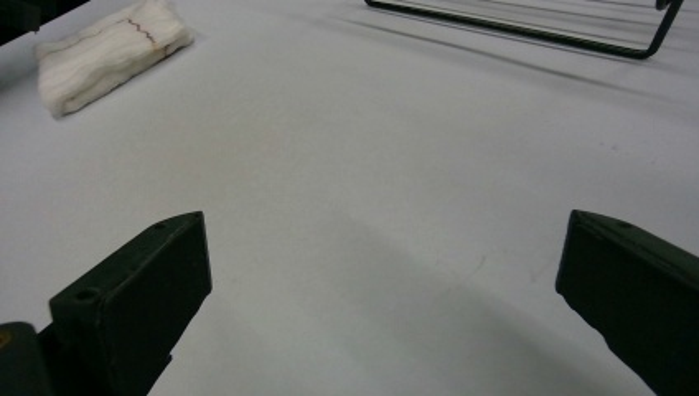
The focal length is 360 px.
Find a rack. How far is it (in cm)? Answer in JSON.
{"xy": [528, 28], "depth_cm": 22.0}
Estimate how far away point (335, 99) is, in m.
0.22
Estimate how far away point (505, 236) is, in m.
0.14
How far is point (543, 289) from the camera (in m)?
0.13
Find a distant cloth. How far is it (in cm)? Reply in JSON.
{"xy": [111, 50], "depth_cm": 32.3}
